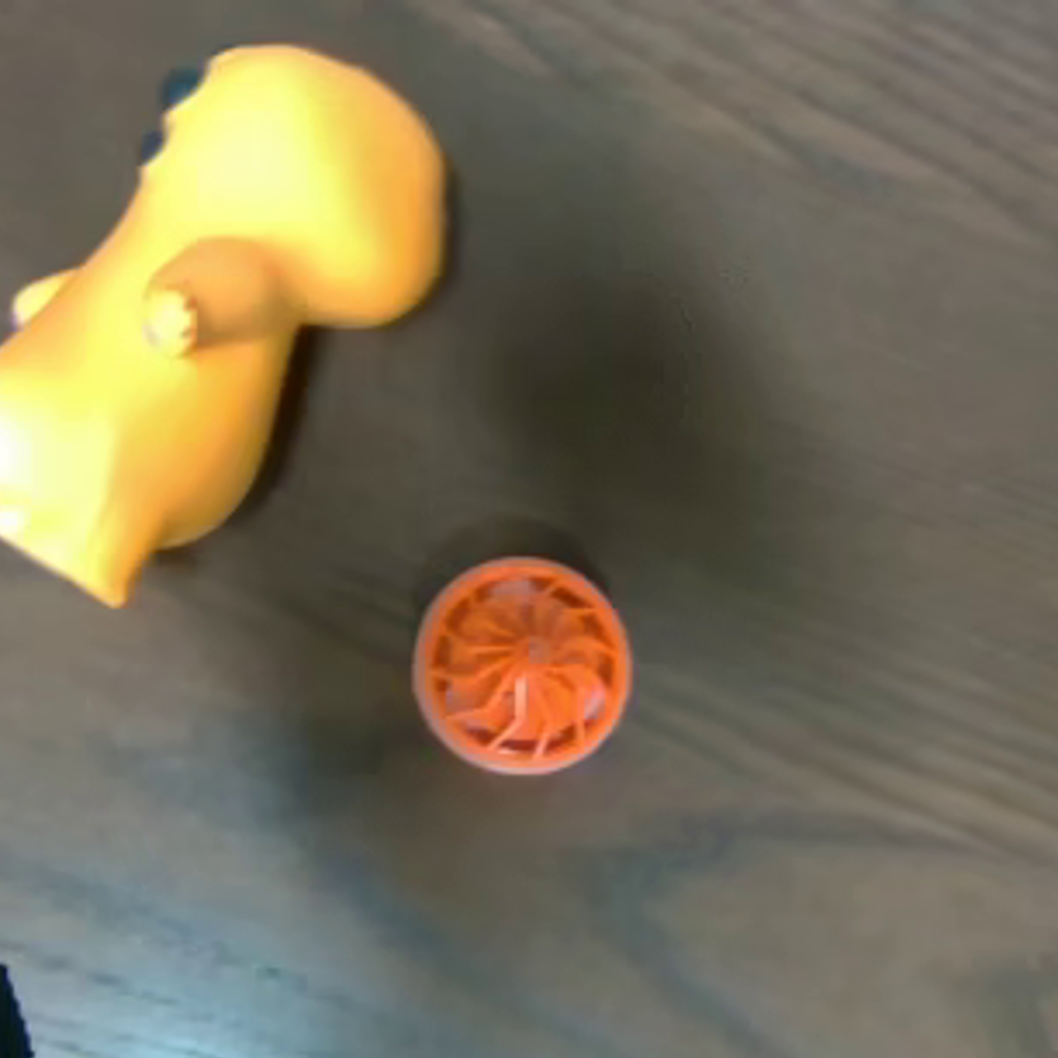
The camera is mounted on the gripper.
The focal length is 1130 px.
Question: Give me the range from the camera to the yellow dinosaur toy. Give it in centimetres.
Answer: approximately 22.4 centimetres

Question: Ignore everything else; how wide is the orange disc, in centimetres?
Answer: approximately 5.1 centimetres

Question: Tell me the distance from the viewpoint to the orange disc. Give it in centimetres.
Answer: approximately 26.4 centimetres

